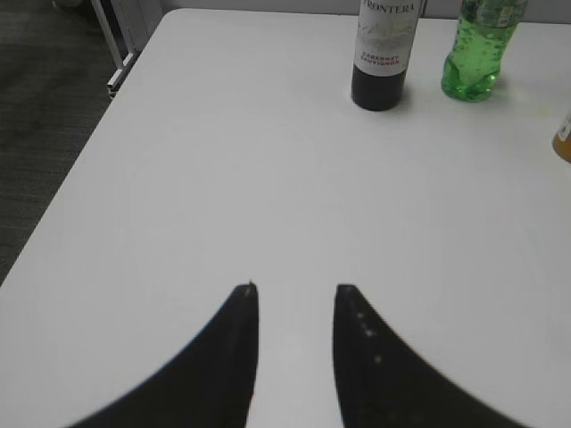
(1) After a horizontal flip of this photo, the gripper would be on which side of the wine bottle at pixel (387, 21): left or right?
Solution: right
(2) Bucketing x into two bins where bin 0 is the left half, which does the wine bottle at pixel (387, 21) fall in, column 1 or column 0?
Solution: column 1
(3) Which way should the camera turn, left or right, for the green bottle at pixel (488, 22) to still be visible after whatever is at the centre of the current view has left the frame?
Solution: right
